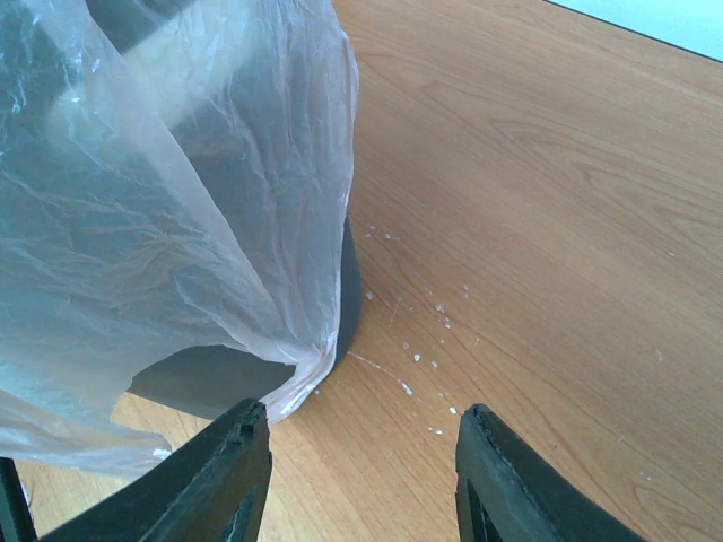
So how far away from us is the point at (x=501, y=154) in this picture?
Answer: 16.3in.
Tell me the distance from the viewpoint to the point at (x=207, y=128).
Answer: 5.3in.
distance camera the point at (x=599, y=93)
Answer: 17.1in.
